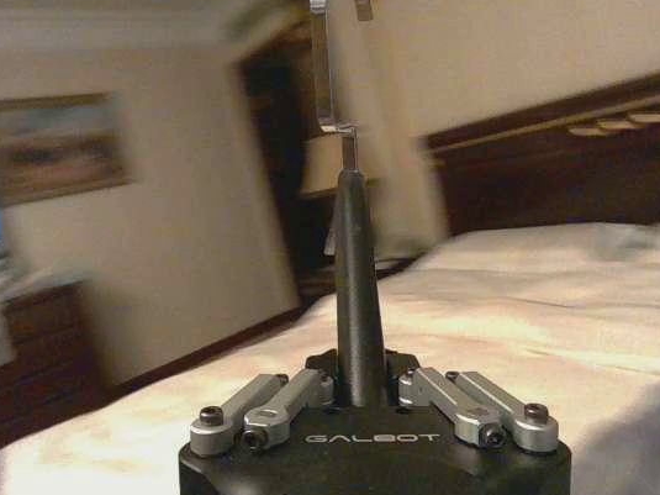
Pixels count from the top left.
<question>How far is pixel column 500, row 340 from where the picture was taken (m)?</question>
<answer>1.17 meters.</answer>
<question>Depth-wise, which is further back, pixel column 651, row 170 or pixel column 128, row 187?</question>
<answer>Pixel column 128, row 187.</answer>
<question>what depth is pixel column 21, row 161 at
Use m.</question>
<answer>2.94 meters.</answer>
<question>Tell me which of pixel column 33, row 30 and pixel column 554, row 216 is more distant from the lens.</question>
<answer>Pixel column 33, row 30.</answer>
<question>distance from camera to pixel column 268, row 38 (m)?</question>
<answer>3.22 meters.</answer>
